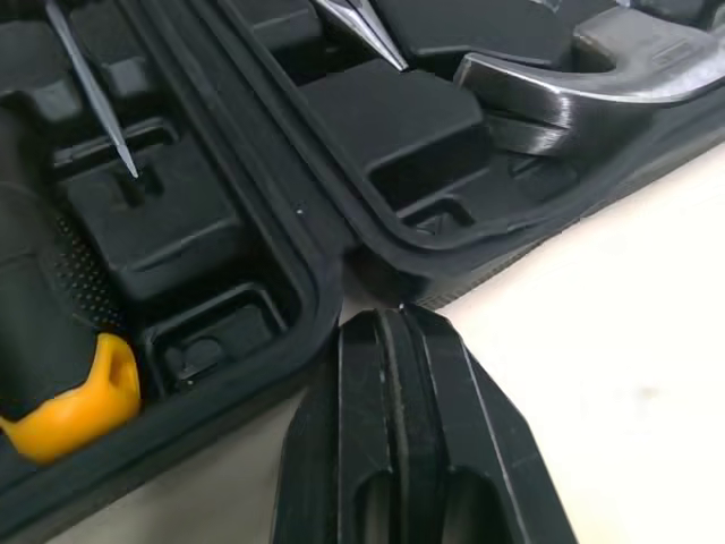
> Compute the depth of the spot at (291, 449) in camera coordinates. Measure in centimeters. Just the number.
6.3
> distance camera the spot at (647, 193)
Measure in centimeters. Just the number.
12.5
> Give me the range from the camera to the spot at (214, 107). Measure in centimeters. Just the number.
10.4
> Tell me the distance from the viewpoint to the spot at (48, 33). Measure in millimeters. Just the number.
122
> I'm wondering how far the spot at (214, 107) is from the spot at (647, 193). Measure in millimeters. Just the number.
118
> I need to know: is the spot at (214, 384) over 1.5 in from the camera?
Yep.
